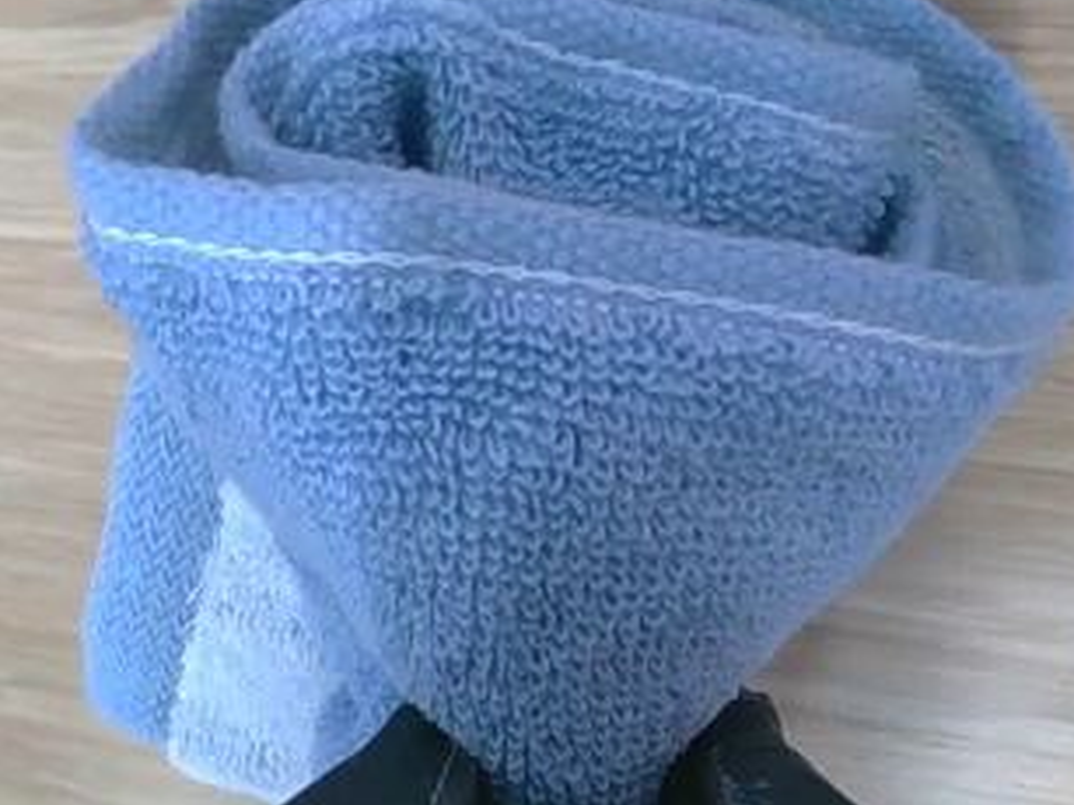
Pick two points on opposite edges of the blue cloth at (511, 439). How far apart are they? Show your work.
Actual span ≈ 6.5 cm
Opposite edges: (75, 175), (808, 618)
Apparent span = √((808 - 75)² + (618 - 175)²) = 856 px
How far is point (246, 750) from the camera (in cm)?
18.0
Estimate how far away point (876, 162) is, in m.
0.111
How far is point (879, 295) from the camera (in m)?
0.095
